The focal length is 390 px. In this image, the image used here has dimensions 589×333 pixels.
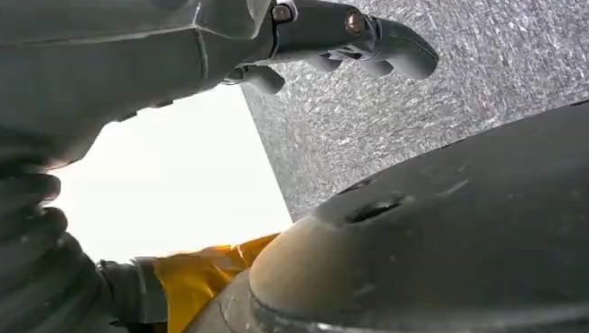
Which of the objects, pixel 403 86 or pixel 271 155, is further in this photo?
pixel 271 155

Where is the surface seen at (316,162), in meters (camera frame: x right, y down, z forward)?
(0.051, -0.009, 0.897)

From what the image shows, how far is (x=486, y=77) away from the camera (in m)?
0.520

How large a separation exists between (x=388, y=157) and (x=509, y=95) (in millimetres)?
255

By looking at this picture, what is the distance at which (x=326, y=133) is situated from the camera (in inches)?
32.89

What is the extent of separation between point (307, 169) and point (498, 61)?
1.691 ft

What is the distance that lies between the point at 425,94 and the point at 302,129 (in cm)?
34.6

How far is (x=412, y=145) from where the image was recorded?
66.1cm

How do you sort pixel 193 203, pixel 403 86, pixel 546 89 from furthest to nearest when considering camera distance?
pixel 193 203 → pixel 403 86 → pixel 546 89

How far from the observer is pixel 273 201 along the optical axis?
3.358ft

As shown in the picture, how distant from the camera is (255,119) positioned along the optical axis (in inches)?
41.24

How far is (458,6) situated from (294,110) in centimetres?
45.1

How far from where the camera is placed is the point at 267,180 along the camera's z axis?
3.393ft

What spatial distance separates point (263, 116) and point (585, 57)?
2.382ft

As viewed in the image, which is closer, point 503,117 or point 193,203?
point 503,117

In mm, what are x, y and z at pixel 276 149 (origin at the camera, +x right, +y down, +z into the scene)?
(-44, -43, 1013)

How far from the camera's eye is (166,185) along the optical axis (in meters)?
0.903

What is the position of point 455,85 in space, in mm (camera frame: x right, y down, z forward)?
(240, -121, 562)

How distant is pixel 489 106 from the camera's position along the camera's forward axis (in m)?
0.530

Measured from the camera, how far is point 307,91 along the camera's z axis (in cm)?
84.5

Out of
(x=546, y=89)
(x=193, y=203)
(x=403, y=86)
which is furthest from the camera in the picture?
(x=193, y=203)

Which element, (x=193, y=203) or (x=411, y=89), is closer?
(x=411, y=89)

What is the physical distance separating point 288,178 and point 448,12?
58.7cm
